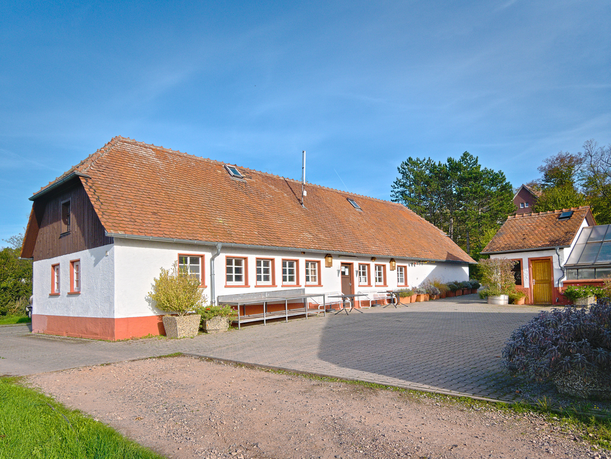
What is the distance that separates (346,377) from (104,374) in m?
4.39

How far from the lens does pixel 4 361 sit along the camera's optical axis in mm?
10008

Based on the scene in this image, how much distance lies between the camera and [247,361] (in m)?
8.54

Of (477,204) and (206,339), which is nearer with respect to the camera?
(206,339)

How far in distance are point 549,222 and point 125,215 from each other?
65.4 ft

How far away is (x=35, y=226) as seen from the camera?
709 inches

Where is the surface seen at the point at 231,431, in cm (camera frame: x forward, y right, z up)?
(484, -81, -223)

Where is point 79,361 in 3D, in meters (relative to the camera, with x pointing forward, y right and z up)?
(9.37, -4.83, -2.82)

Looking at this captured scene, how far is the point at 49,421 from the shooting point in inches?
200

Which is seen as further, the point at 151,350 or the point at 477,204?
the point at 477,204

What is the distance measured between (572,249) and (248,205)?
15.2 m

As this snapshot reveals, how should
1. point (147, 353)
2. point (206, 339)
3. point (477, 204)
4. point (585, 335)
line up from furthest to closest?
point (477, 204) → point (206, 339) → point (147, 353) → point (585, 335)

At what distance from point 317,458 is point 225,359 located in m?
5.08

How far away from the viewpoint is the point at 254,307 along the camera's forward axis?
1630cm

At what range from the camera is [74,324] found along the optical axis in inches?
570

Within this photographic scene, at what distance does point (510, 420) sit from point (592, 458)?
1.00 meters

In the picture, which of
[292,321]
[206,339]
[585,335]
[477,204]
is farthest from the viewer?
[477,204]

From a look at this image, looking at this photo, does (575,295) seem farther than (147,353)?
Yes

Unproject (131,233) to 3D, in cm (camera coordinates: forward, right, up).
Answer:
(1244, -494, -11)

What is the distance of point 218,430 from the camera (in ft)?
16.0

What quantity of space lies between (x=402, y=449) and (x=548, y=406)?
2.12 m

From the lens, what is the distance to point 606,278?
1864cm

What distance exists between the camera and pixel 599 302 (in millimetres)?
6336
